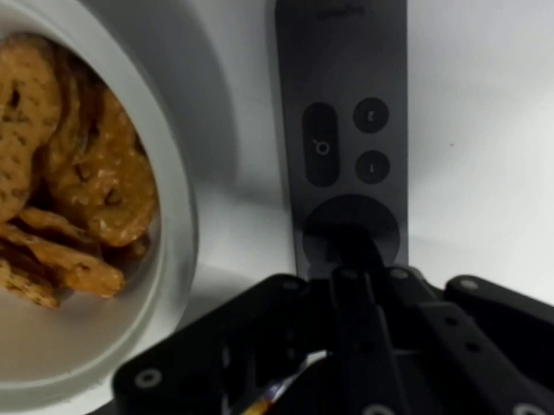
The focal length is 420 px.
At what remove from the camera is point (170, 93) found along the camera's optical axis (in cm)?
16.7

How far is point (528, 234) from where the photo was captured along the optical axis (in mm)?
178

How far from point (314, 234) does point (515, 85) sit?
0.094m

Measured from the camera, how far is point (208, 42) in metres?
0.161

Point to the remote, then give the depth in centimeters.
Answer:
[344, 69], 15.3 centimeters

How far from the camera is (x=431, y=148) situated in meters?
0.169

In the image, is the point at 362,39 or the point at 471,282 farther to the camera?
the point at 362,39

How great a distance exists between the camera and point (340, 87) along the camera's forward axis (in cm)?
15.4

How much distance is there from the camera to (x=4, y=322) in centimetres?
17.2

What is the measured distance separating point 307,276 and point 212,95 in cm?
8.3

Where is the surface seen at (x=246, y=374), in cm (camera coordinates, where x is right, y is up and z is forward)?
(-0.8, -4.2, 10.5)

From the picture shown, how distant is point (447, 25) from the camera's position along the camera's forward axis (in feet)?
0.509

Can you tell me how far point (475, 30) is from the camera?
155mm

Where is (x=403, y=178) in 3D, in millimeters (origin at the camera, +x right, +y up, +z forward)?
(48, 11, 163)

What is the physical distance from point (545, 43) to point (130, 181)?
15.7 cm

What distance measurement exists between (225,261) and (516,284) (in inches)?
4.98

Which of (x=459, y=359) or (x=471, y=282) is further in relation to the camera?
(x=471, y=282)

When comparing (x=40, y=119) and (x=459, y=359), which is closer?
(x=459, y=359)
